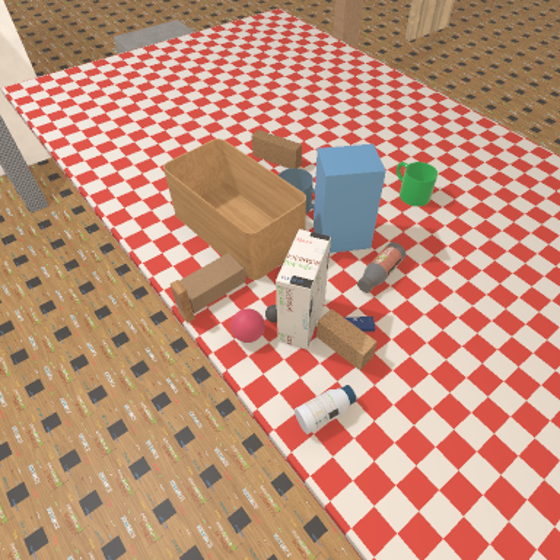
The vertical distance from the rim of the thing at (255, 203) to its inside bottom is 12.5 centimeters.
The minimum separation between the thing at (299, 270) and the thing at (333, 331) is 0.8 centimeters.
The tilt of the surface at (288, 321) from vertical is 0°.
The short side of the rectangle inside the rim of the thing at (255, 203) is 14.7 centimeters.
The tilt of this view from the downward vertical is 40°.
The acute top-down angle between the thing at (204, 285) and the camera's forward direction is 52°.
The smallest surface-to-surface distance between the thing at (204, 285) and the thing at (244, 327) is 7.3 centimeters.
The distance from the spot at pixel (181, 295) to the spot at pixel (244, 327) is 12.0 centimeters.
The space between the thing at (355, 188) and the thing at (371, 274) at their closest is 3.2 centimeters.
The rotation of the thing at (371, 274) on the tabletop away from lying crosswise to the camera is 50°.
